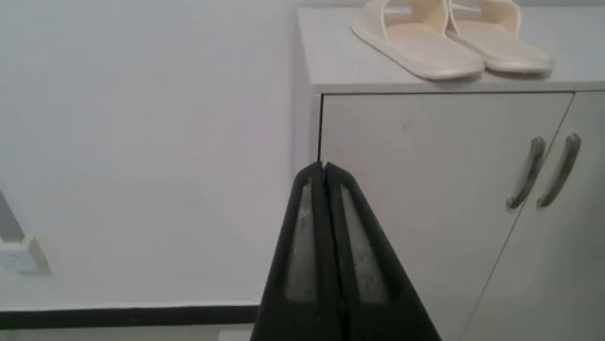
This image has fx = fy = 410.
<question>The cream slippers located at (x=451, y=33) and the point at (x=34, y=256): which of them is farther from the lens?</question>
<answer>the point at (x=34, y=256)</answer>
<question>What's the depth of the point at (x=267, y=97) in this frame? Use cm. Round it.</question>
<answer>59 cm</answer>
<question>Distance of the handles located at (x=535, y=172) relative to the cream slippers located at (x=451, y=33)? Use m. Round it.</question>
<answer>0.16 m</answer>
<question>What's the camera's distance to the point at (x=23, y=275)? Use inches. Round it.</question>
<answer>29 in</answer>
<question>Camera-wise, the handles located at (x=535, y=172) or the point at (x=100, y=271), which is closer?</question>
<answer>the handles located at (x=535, y=172)</answer>
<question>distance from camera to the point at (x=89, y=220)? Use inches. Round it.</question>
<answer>27 in</answer>
